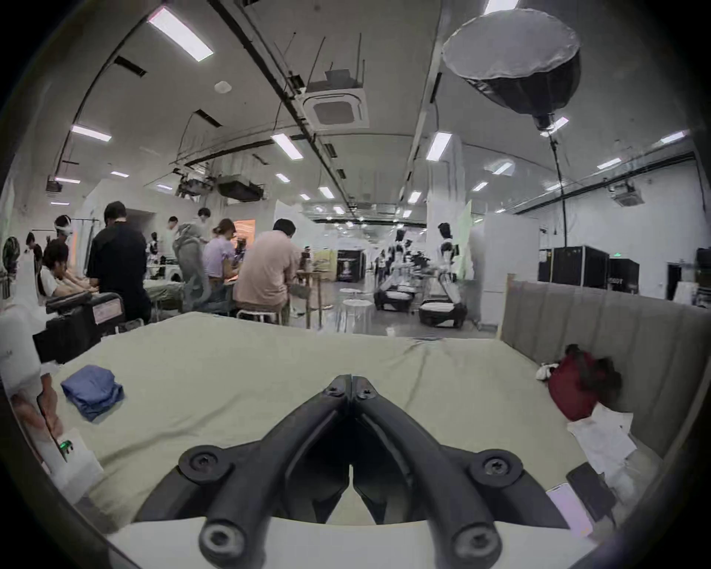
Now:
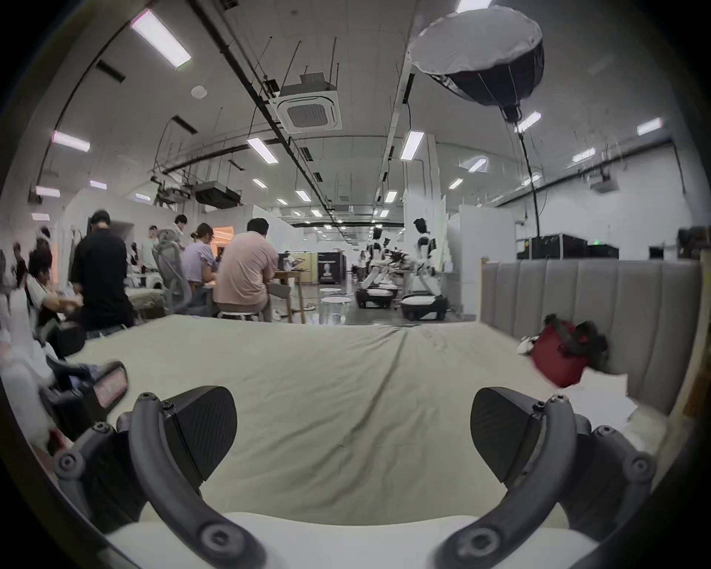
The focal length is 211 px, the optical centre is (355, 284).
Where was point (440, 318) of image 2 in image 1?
[458, 326]
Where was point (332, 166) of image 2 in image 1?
[357, 163]
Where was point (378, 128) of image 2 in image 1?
[404, 127]
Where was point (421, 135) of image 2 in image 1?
[449, 136]
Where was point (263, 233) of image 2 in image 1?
[288, 235]
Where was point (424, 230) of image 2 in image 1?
[448, 235]
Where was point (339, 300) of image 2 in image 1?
[358, 304]
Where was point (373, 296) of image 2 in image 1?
[392, 299]
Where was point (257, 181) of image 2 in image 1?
[280, 176]
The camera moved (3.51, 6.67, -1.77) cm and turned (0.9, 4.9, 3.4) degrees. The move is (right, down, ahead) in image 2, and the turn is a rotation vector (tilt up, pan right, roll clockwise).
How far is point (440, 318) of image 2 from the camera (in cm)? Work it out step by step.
Same point in image 1: (458, 326)
Lens distortion: too large to triangulate
Depth ≈ 288.9 cm
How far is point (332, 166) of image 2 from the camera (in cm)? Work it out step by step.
Same point in image 1: (357, 163)
Lens distortion: too large to triangulate
Depth ≈ 674.8 cm
